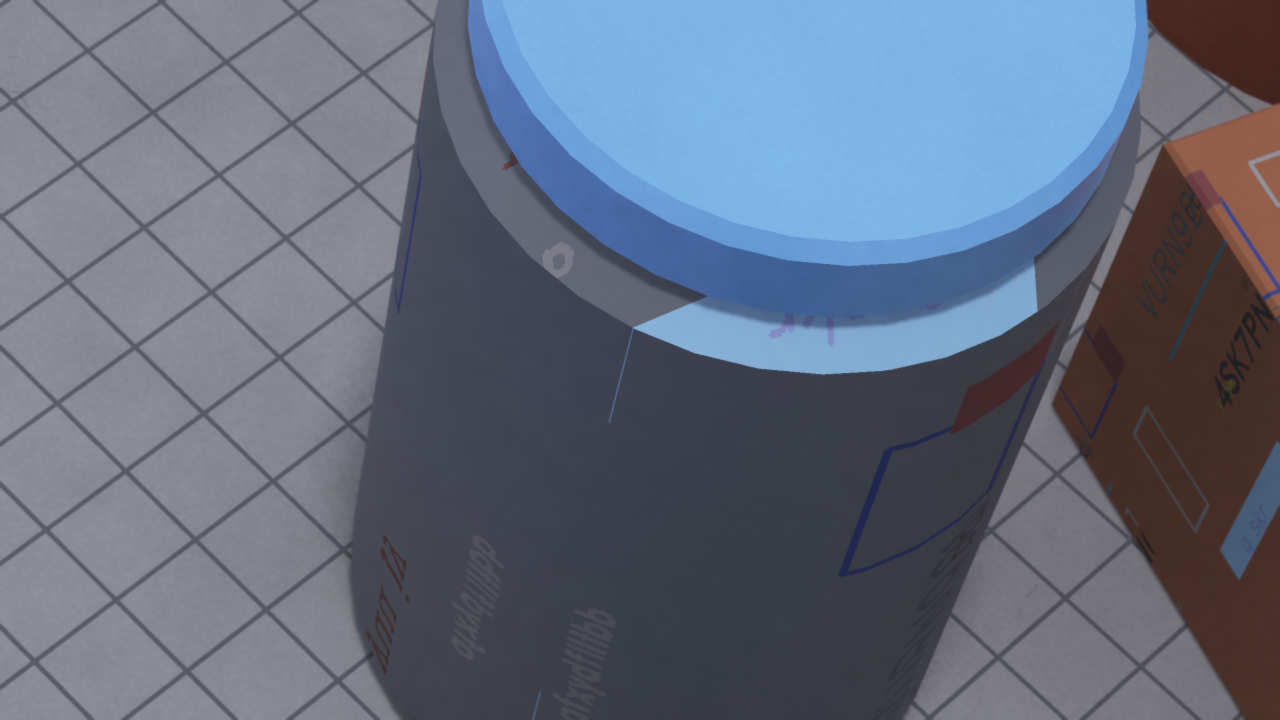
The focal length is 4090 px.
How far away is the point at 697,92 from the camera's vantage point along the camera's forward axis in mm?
480

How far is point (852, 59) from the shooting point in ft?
1.594

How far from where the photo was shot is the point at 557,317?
493mm

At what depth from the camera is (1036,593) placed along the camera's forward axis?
628 mm

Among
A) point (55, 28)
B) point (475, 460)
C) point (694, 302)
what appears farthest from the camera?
point (55, 28)

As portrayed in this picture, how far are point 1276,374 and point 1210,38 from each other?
0.118 m

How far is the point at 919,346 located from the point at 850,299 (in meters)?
0.014

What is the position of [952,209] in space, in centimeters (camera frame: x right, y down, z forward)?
(3.6, -1.8, 47.6)

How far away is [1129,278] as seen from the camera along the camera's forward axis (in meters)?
0.609

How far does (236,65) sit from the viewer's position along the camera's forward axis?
0.660 meters

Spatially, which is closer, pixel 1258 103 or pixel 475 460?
pixel 475 460

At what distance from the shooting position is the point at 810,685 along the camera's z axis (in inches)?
22.01

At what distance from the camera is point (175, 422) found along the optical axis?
623 millimetres

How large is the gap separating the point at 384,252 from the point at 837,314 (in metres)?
0.176

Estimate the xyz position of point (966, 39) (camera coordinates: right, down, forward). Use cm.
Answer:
(3.9, -3.8, 49.0)

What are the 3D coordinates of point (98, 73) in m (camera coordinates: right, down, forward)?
(-0.087, -0.046, 0.656)

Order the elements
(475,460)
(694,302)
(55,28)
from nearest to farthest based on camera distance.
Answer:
(694,302) < (475,460) < (55,28)

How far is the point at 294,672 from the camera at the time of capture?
60.3 cm

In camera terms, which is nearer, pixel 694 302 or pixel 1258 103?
pixel 694 302

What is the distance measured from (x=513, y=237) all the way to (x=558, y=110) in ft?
0.068

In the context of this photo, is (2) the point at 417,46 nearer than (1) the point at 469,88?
No

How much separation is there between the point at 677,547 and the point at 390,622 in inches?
3.06
